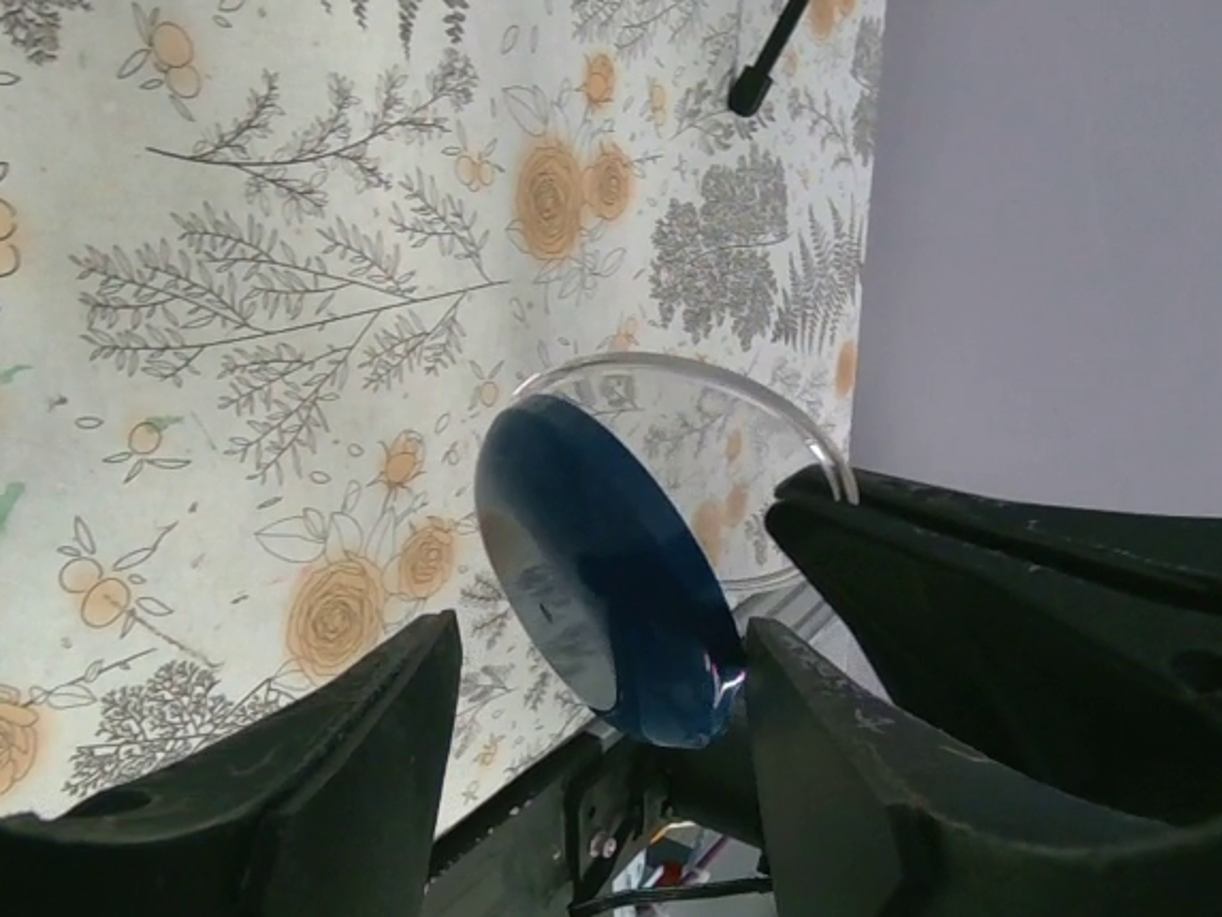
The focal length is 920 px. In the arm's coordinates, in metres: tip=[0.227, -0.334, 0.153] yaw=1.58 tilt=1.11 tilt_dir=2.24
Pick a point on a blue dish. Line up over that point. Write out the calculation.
Blue dish: at (602, 570)
Where the gripper would land: (104, 501)
Gap right in the image: about 0.008 m
Gap up in the image: about 0.008 m, after correcting for the viewing angle (in raw pixels, the point is below the landing spot)
Image right, in the arm's axes = (cos(yaw), sin(yaw)) = (cos(1.58), sin(1.58)) = (-0.009, 1.000)
Image up, in the arm's axes = (-sin(yaw), cos(yaw)) = (-1.000, -0.009)
Move = gap right * image right + gap up * image up = 0.008 * (-0.009, 1.000) + 0.008 * (-1.000, -0.009) = (-0.008, 0.008) m
New position = tip + move = (0.227, -0.334) + (-0.008, 0.008) = (0.219, -0.326) m
Distance to move = sqrt((-0.008)^2 + 0.008^2) = 0.011 m
Lined up before the move (within 0.02 m)? 0.011 < 0.02, so yes
